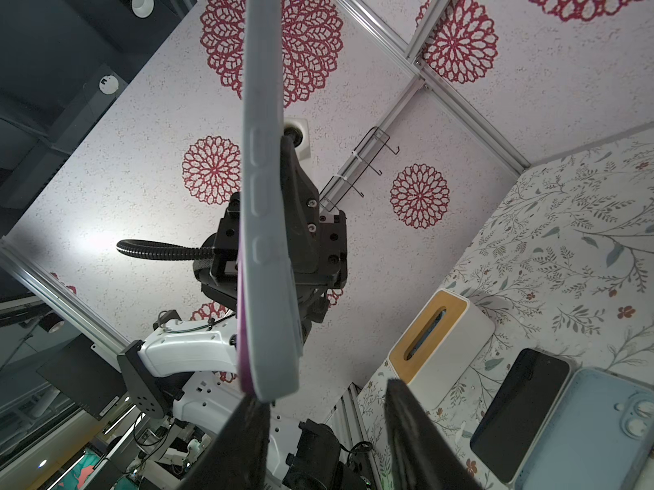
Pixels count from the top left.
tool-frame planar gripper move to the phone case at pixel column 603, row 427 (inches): 10.4 to the right, then 7.2 down
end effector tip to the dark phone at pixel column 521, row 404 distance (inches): 14.5
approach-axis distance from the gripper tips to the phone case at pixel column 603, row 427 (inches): 4.0
